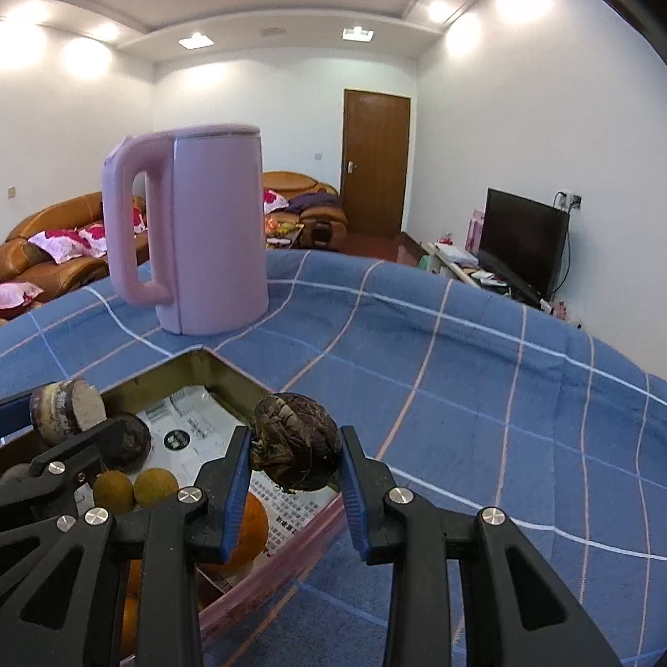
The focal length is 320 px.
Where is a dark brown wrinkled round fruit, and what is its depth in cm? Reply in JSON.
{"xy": [296, 447], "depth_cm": 10.1}
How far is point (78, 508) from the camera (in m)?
0.15
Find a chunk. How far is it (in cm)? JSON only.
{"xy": [67, 418], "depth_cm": 11.3}
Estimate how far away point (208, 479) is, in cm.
8.5
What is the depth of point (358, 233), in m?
4.02
